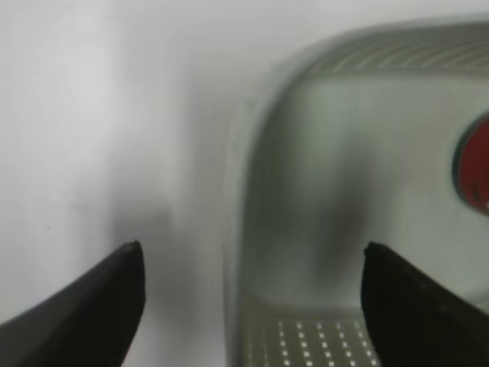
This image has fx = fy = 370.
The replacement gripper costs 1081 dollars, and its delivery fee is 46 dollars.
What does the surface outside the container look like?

Plain and light grey

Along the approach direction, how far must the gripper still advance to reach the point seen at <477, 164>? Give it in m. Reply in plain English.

Roughly 0.066m.

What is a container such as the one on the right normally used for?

Holding or storing items

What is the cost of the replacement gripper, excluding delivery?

1081 dollars

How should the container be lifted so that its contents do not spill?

Grip it firmly and keep it level

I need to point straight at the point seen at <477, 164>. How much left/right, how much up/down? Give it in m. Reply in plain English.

Adjust 0.105m right and 0.015m up.

